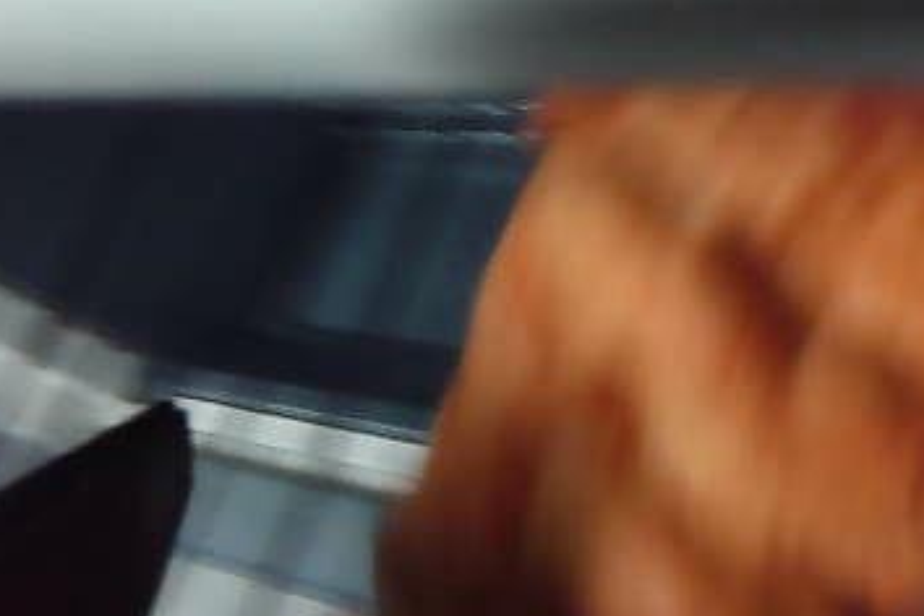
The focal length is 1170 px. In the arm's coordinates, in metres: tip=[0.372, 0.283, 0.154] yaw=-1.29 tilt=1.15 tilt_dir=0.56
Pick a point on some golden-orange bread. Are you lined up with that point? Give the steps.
Golden-orange bread: at (773, 319)
Where the gripper would land if it went straight down: (599, 436)
Gap right in the image ≈ 0.022 m
Gap up in the image ≈ 0.007 m
Image right, in the arm's axes = (cos(yaw), sin(yaw)) = (cos(-1.29), sin(-1.29)) = (0.277, -0.961)
Image up, in the arm's axes = (-sin(yaw), cos(yaw)) = (0.961, 0.277)
Move = gap right × image right + gap up × image up = 0.022 × (0.277, -0.961) + 0.007 × (0.961, 0.277) = (0.013, -0.019) m
Target = tip + move = (0.372, 0.283) + (0.013, -0.019) = (0.385, 0.264) m
Distance to move = √(0.013² + (-0.019)²) = 0.023 m
Lined up (within 0.02 m)? 0.023 ≥ 0.02, so no
